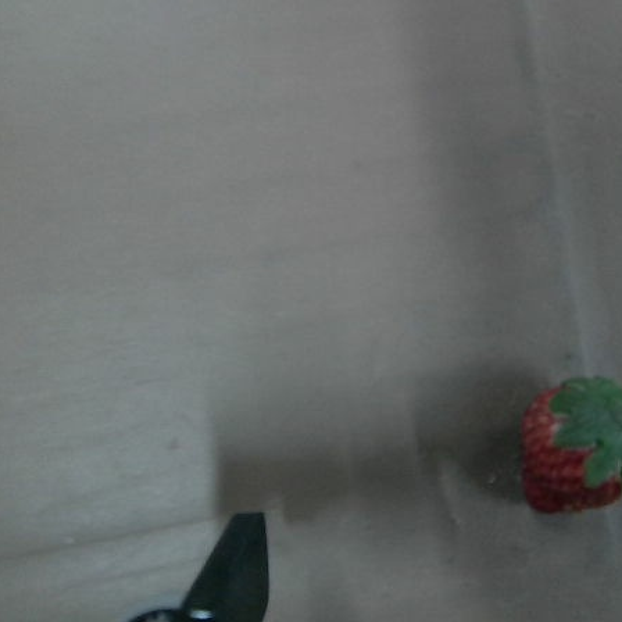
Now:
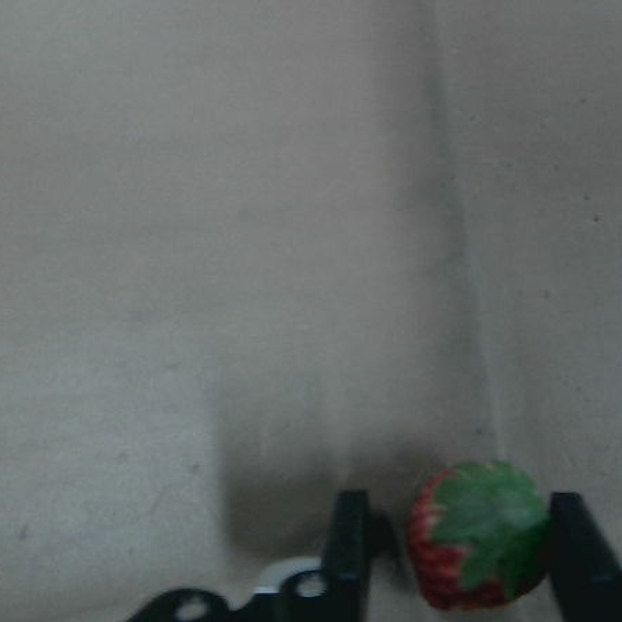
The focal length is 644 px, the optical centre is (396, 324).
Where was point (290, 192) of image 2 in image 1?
[398, 144]
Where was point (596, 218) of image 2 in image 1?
out of view
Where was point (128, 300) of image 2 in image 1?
[262, 241]
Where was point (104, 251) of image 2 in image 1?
[241, 199]
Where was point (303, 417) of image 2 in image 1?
[414, 342]
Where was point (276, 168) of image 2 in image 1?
[386, 123]
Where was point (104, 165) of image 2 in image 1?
[239, 124]
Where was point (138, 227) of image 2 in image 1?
[269, 177]
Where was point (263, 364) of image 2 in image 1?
[378, 296]
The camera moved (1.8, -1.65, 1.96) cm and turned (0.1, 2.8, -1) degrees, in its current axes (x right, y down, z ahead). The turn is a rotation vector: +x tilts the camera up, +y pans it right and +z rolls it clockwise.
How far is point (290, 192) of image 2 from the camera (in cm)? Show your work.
Match in image 1: (398, 144)
Lens distortion: small
With the camera's turn undone = (398, 144) rotated by (-0.1, -2.8, 1) degrees = (370, 145)
Parallax in x = 370 - 290 = 80 px
Pixels from centre = 370 - 396 = -26 px
Depth = (focal length · move right - pixels from centre · move ahead) / parallax = (644 · 1.8 - (-26) · 1.96) / 80 = (1159.2 - (-50.96)) / 80 = 1210.16 / 80 = 15.1 cm
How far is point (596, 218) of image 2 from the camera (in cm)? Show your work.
Match in image 1: out of view, so can't triangulate
Depth ≈ 16.6 cm
